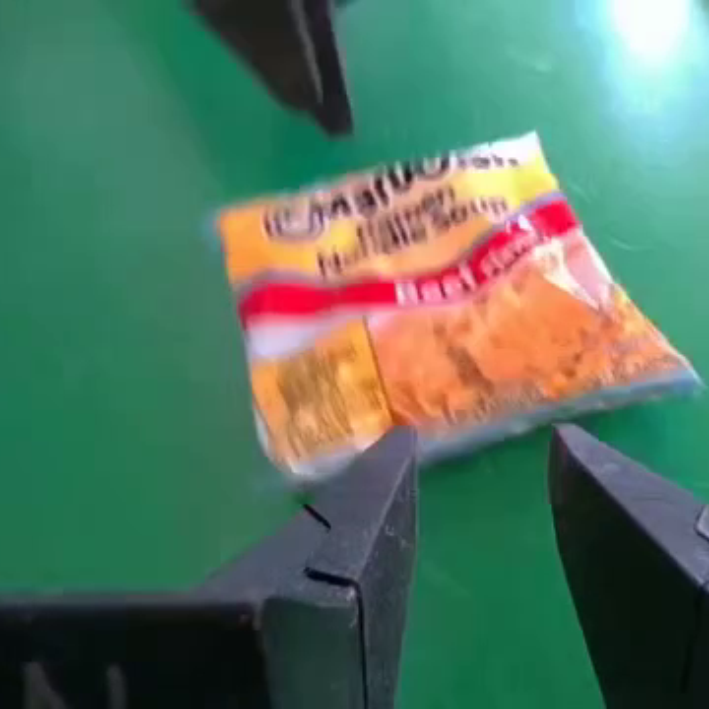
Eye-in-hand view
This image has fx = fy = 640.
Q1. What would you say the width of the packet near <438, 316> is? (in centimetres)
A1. About 11.5 cm.

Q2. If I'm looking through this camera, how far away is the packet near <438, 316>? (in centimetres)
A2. I'd say 20.0 cm.

